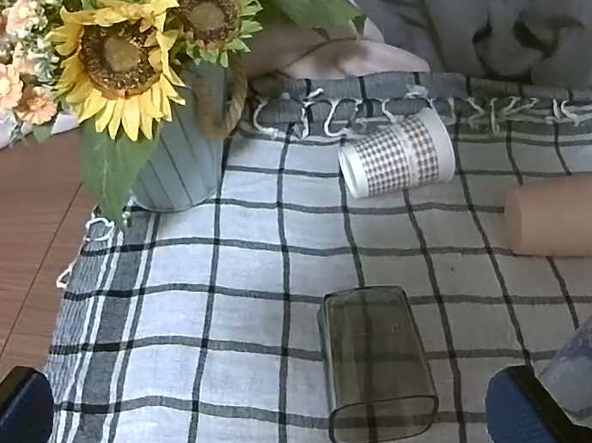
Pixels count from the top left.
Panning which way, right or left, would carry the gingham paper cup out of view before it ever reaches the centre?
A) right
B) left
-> B)
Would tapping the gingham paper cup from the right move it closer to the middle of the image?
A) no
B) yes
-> B)
